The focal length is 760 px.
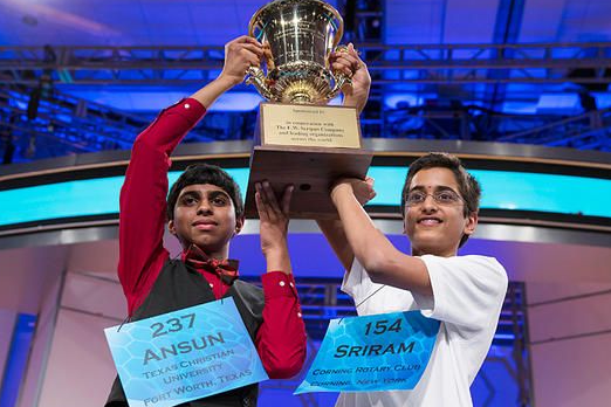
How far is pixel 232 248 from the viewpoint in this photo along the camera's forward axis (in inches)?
212

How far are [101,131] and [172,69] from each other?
7.96 feet

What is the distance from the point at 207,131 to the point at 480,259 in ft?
32.8

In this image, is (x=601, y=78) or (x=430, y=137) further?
(x=430, y=137)

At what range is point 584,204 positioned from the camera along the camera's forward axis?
4982mm

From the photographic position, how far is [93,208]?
5.31 m

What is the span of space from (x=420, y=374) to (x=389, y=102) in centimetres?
974

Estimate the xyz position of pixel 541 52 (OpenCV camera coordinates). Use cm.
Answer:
(301, -194, 980)

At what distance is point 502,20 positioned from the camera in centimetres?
897

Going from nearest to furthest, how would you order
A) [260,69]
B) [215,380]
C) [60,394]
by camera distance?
[215,380], [260,69], [60,394]

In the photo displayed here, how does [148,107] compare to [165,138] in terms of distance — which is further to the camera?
[148,107]

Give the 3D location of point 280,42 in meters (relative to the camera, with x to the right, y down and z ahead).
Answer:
(-0.08, -0.49, 2.35)

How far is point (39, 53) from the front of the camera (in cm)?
1013

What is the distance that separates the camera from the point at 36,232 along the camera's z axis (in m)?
5.52

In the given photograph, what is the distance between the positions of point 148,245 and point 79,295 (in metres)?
4.70

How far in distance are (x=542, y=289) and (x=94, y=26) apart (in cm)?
616

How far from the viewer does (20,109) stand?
10.9 metres

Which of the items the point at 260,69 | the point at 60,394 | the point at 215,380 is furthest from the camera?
the point at 60,394

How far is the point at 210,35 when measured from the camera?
31.0 ft

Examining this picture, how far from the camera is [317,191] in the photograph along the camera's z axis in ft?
6.84

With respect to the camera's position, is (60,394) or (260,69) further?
(60,394)

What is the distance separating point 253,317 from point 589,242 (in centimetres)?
349

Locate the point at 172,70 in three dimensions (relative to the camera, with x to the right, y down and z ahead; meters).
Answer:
(-1.80, -1.80, 10.35)
